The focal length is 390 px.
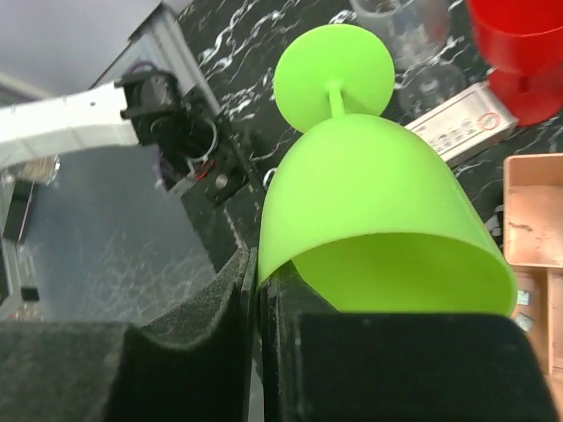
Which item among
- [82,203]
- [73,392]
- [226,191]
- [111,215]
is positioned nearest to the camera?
[73,392]

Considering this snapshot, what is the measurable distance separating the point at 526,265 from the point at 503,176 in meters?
0.128

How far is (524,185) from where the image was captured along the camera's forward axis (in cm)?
36.5

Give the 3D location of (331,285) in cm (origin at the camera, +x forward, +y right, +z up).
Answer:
(15.8, 2.0, -3.0)

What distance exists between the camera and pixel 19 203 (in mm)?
804

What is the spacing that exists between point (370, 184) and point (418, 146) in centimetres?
3.5

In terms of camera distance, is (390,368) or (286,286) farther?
(286,286)

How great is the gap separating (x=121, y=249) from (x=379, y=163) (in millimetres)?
602

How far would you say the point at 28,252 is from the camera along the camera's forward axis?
2.557ft

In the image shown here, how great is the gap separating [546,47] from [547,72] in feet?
0.486

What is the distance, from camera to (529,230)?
1.179 ft

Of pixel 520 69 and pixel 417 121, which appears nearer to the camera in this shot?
pixel 520 69

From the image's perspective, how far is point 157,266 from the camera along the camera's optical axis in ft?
1.940

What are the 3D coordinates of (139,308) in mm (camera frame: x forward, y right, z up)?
(594, -215, -148)

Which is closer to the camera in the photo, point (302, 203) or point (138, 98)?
point (302, 203)

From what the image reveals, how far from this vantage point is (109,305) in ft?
2.063

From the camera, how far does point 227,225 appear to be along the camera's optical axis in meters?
0.538

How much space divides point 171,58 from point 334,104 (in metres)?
0.536

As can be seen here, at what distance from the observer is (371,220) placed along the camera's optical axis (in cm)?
10.1

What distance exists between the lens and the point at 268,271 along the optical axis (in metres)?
0.113

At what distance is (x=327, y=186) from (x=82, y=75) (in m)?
0.788

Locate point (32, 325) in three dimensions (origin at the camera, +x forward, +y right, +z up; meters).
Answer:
(0.032, -0.021, -0.009)

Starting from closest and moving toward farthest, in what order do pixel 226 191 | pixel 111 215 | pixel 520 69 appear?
1. pixel 520 69
2. pixel 226 191
3. pixel 111 215
